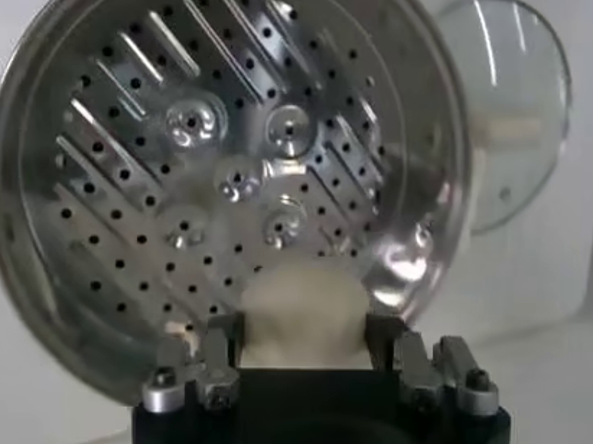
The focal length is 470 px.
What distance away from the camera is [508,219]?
2.123ft

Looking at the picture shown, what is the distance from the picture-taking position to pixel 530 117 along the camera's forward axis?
1.892ft

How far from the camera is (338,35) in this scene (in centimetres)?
34.1

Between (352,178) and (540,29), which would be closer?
(352,178)

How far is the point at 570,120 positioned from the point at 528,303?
269mm

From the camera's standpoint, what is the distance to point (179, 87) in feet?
1.013

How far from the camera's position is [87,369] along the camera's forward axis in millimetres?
261

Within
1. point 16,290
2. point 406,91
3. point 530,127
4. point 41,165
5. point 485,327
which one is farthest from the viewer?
point 485,327

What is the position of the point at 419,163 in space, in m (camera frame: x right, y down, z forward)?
(0.096, -0.046, 0.373)

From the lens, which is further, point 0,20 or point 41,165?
point 0,20

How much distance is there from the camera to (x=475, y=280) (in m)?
0.658

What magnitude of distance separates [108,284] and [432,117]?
0.851 feet

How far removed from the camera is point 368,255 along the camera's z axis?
40.2 centimetres

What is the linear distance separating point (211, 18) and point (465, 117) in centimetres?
18.1

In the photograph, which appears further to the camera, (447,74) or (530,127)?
(530,127)

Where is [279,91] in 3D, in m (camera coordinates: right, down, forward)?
(-0.013, -0.094, 0.337)

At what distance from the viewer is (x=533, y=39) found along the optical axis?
580 millimetres

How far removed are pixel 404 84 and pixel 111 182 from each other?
0.732 feet

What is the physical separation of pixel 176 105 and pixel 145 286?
5.15 inches

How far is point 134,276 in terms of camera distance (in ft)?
1.087

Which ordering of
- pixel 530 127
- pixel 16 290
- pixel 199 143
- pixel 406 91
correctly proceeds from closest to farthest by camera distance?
1. pixel 16 290
2. pixel 199 143
3. pixel 406 91
4. pixel 530 127

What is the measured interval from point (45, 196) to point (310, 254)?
0.648ft

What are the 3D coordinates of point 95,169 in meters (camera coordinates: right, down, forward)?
(-0.131, -0.034, 0.303)
